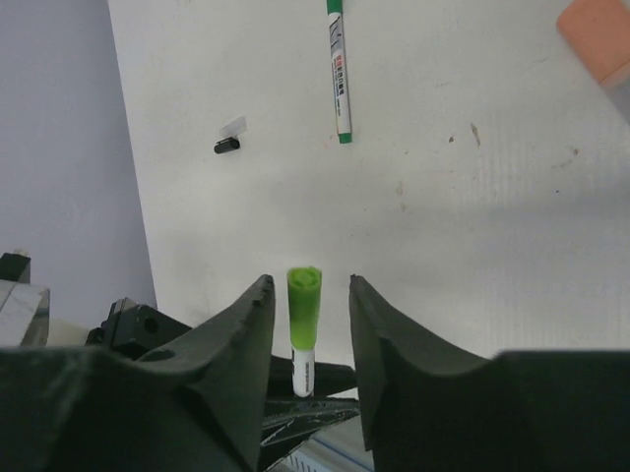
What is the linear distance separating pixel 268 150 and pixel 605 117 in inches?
11.17

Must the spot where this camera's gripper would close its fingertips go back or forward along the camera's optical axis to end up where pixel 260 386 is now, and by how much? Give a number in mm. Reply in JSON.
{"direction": "back", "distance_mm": 37}

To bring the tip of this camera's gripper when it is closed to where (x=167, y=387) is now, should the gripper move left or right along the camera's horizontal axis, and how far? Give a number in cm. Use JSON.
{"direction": "left", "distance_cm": 1.6}

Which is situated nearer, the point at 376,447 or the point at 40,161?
the point at 376,447

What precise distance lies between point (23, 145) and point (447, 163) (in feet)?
2.280

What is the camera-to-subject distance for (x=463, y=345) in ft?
0.885

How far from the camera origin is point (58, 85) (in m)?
0.662

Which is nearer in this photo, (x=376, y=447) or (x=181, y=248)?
(x=376, y=447)

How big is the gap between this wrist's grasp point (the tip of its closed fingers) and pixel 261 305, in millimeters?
40

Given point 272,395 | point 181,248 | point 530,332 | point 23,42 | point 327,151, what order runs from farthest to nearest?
1. point 23,42
2. point 181,248
3. point 327,151
4. point 530,332
5. point 272,395

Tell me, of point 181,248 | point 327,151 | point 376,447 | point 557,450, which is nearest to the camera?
point 557,450

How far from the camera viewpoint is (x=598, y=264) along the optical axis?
20.4cm

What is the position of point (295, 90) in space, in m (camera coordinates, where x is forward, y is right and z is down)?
(0.351, -0.019, -0.136)

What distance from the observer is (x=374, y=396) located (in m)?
0.093

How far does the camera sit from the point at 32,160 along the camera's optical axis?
63.9 cm

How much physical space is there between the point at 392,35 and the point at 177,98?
35.1cm

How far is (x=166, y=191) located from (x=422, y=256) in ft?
1.472

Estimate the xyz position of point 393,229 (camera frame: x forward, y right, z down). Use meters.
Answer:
(0.298, 0.060, -0.007)

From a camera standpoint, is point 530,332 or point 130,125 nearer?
point 530,332

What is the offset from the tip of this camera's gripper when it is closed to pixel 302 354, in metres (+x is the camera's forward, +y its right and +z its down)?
(0.011, -0.004, 0.031)

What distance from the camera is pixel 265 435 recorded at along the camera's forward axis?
0.187m

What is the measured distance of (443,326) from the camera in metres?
0.279

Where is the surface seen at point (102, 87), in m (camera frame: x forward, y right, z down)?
(0.709, -0.399, -0.284)

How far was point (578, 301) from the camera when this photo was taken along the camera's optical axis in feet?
0.702

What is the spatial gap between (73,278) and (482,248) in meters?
0.702

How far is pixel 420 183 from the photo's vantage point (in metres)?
0.274

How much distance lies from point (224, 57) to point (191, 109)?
0.334ft
